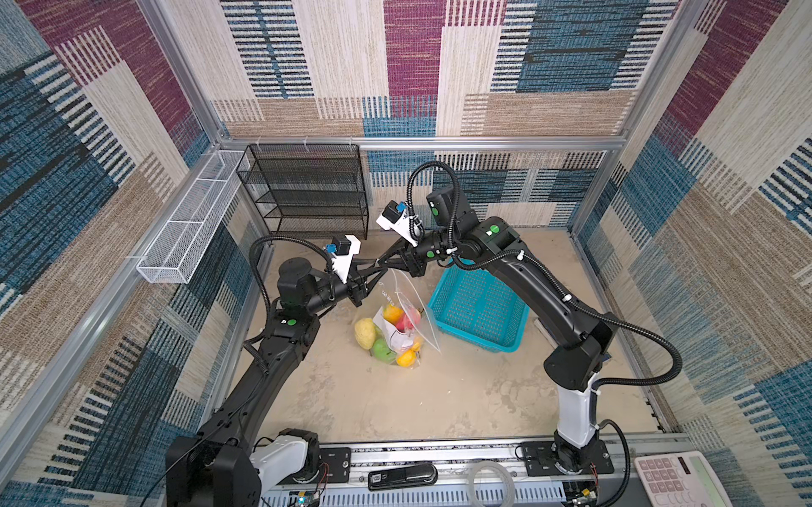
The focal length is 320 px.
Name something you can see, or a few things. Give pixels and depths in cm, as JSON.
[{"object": "black wire mesh shelf", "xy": [293, 186], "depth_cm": 110.6}]
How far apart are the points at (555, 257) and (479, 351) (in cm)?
48.4
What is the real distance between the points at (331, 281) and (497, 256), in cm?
32.8
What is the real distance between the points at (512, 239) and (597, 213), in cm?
78.3
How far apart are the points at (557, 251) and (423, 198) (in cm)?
52.6
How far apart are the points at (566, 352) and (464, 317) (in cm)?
52.2
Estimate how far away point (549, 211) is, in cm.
121.0
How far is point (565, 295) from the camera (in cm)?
48.7
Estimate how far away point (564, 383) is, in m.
0.535
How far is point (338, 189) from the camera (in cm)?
111.9
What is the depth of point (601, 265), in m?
1.116
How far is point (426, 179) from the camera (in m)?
1.096
